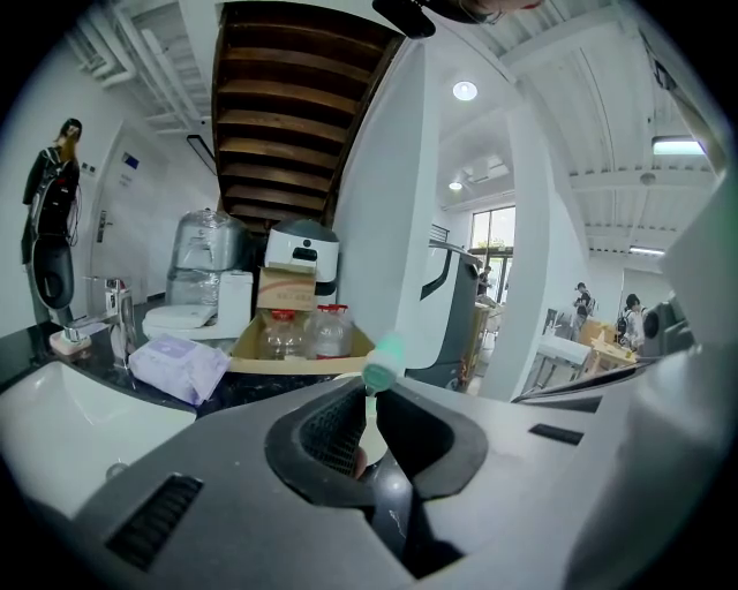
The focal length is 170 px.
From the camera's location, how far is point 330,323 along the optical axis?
3.146 ft

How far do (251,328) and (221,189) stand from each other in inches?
74.25

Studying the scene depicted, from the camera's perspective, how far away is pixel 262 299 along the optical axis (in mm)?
875

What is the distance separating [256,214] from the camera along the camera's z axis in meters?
1.93

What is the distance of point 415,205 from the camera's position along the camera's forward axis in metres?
0.63

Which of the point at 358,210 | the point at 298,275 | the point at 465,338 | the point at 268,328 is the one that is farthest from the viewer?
the point at 358,210

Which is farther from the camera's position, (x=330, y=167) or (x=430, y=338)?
(x=330, y=167)

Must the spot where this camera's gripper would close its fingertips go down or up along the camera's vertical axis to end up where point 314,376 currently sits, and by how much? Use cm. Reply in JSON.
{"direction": "down", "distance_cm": 13.1}

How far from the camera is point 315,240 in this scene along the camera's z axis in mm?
1182

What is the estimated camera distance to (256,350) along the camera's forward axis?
78.2 centimetres

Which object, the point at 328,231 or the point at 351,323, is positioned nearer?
the point at 351,323

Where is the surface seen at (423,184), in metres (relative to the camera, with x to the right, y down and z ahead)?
(0.221, -0.440, 0.626)

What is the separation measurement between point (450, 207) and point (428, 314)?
23.225 feet

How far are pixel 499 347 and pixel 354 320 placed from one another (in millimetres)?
1035

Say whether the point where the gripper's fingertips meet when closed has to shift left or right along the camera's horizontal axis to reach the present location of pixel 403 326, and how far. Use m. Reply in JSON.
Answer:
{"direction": "right", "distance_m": 0.127}

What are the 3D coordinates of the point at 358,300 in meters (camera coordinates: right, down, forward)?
(-0.073, 0.048, 1.101)

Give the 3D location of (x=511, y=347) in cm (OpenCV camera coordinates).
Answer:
(94.8, 36.7, 94.8)

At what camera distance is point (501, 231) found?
5.64 m

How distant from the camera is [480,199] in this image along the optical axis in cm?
568.3

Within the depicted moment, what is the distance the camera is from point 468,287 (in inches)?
45.65

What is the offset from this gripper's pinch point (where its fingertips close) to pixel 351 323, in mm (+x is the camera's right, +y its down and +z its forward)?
(-121, 136, 949)

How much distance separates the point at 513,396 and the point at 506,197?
706.4 cm

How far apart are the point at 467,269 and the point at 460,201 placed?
6796 mm

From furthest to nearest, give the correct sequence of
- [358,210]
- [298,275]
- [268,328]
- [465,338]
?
[358,210]
[465,338]
[298,275]
[268,328]

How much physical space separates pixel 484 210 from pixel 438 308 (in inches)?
301.52

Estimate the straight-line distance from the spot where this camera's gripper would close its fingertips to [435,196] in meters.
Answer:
0.76
